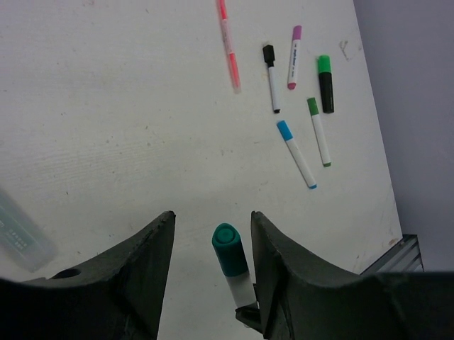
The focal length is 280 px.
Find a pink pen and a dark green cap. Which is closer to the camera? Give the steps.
Pink pen: at (224, 24), depth ≈ 37.7 cm
Dark green cap: at (225, 240), depth ≈ 12.3 cm
Depths: 12.3 < 37.7
Closer to the camera: dark green cap
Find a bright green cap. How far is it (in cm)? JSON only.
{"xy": [323, 59], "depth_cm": 50.2}
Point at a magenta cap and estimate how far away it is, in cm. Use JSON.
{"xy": [296, 30], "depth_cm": 47.5}
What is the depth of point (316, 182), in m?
0.46
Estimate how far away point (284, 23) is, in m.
0.46
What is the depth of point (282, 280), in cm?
7.8
